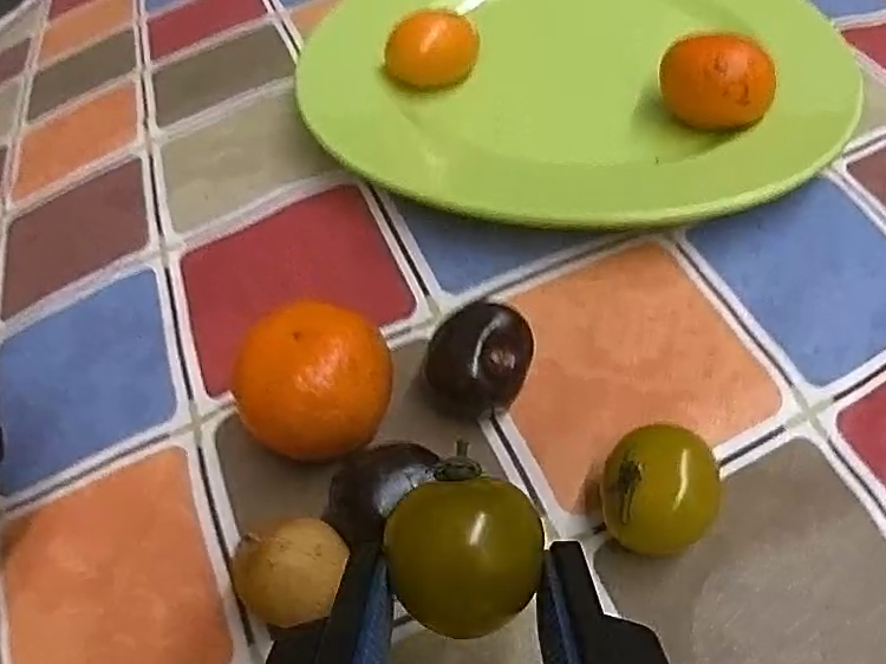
If a box is put right beside the big orange located at [313, 378] on its left-hand side in the picture, is it horizontally closer to the green tomato located at [463, 555] than the big orange located at [313, 378] is?
Answer: no
If pixel size alone were used to judge real size, would that method underestimate or overestimate the dark plum relative to the green tomato located at [463, 555]?
Answer: underestimate
Which side of the big orange located at [313, 378] needs a block so the dark plum can't slide sideways into it, right or left, from the camera's view?
Answer: right
